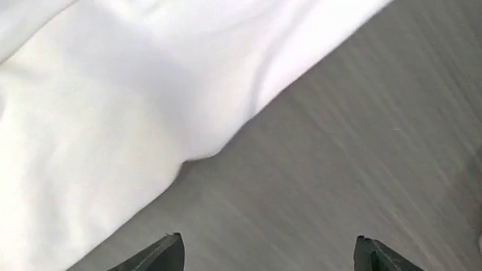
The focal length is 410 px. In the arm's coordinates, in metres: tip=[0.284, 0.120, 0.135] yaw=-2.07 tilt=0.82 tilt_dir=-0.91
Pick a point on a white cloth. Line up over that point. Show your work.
White cloth: at (143, 77)
Spot straight below the gripper: (199, 200)
Error right in the image ≈ -0.033 m
Error up in the image ≈ 0.073 m
Image right, in the arm's axes = (cos(yaw), sin(yaw)) = (cos(-2.07), sin(-2.07)) = (-0.479, -0.878)
Image up, in the arm's axes = (-sin(yaw), cos(yaw)) = (0.878, -0.479)
Move = error right × image right + error up × image up = -0.033 × (-0.479, -0.878) + 0.073 × (0.878, -0.479) = (0.080, -0.006) m
Goal = tip + move = (0.284, 0.120) + (0.080, -0.006) = (0.364, 0.114) m
Distance to move = √(0.080² + (-0.006)²) = 0.080 m
Already lined up (within 0.02 m)? 0.080 ≥ 0.02, so no
